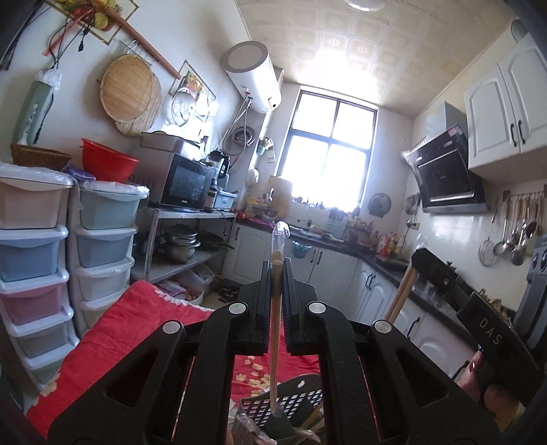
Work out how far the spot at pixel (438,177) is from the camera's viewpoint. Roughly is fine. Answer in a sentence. The spot at pixel (438,177) lies at roughly 1.3 metres from the camera.
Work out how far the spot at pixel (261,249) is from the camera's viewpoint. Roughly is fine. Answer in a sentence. The spot at pixel (261,249) lies at roughly 2.0 metres from the camera.
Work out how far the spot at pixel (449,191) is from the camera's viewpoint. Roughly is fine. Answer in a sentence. The spot at pixel (449,191) lies at roughly 1.2 metres from the camera.
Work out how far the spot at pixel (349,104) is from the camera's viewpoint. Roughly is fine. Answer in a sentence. The spot at pixel (349,104) lies at roughly 2.6 metres from the camera.
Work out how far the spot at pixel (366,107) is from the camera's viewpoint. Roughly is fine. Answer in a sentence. The spot at pixel (366,107) lies at roughly 2.5 metres from the camera.
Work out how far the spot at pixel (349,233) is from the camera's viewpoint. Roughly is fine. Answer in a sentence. The spot at pixel (349,233) lies at roughly 2.3 metres from the camera.
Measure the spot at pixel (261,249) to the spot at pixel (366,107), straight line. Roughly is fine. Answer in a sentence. Between the spot at pixel (261,249) and the spot at pixel (366,107), the distance is 2.4 metres.
